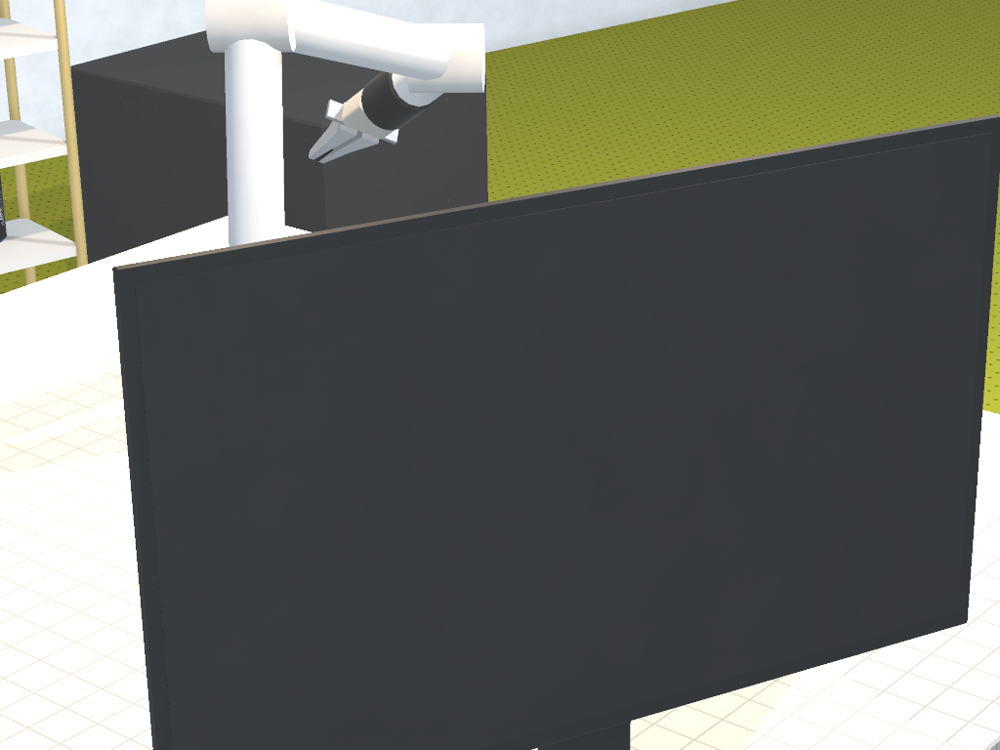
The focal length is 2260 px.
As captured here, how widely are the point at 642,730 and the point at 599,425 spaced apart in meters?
0.372

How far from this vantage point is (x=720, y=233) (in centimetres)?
134.8

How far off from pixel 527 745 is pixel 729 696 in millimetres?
316

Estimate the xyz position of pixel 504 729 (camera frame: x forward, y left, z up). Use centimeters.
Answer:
(139.7, -0.3, -21.9)

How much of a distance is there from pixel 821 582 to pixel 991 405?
2342mm

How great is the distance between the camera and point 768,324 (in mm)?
1388

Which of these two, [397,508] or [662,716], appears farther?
[662,716]

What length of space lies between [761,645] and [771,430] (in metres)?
0.153

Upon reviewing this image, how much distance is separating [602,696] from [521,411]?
0.215 meters

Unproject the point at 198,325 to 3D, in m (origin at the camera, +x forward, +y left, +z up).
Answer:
(1.207, 0.161, 0.026)

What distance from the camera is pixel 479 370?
130.1 cm

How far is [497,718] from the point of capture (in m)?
1.392

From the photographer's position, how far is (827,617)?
1.494m

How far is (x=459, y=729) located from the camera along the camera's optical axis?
4.529ft

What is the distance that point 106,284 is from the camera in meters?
2.551

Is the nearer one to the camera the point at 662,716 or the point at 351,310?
the point at 351,310

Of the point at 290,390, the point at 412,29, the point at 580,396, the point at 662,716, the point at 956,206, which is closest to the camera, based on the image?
the point at 290,390

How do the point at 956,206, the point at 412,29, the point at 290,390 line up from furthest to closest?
the point at 412,29 → the point at 956,206 → the point at 290,390

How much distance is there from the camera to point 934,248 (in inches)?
56.31

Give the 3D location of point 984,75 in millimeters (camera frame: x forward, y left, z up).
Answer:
(5713, -1228, 758)

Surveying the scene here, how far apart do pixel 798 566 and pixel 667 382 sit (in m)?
0.182

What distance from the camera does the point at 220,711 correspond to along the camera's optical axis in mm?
1295
